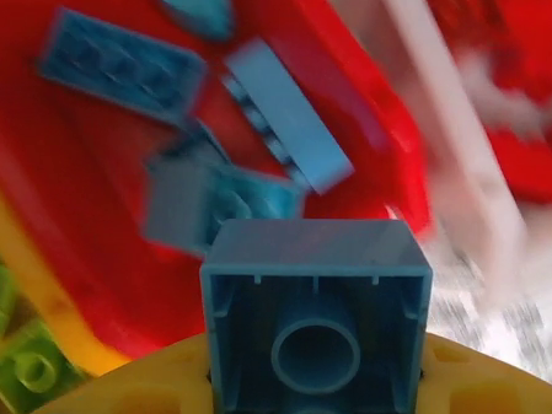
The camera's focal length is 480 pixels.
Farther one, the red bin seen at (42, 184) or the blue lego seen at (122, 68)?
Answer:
blue lego
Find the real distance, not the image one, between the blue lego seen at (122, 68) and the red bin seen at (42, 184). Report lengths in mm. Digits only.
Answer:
73
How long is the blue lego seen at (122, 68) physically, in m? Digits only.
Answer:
0.066
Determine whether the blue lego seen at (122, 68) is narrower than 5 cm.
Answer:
yep
